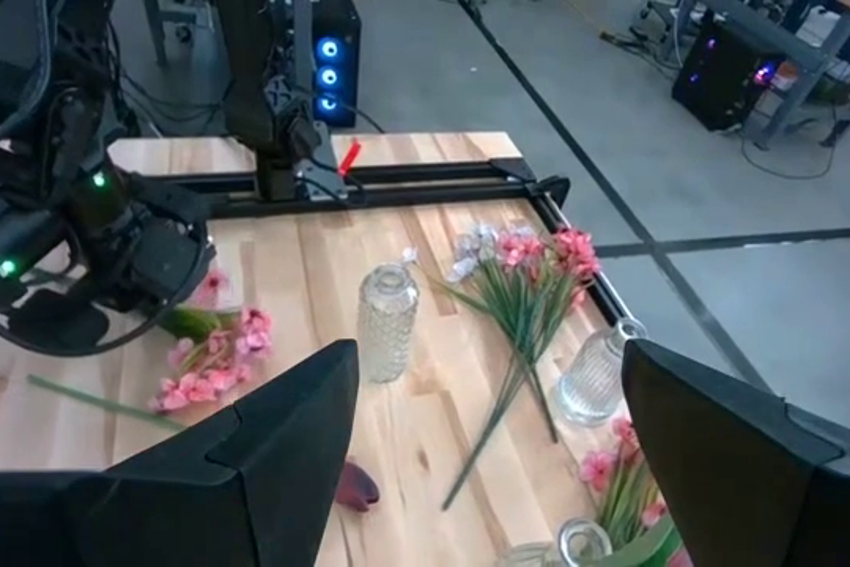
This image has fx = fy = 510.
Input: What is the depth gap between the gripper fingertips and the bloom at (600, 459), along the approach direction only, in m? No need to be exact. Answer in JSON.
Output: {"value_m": 0.31}
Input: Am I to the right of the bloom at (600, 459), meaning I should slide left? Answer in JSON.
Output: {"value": false}
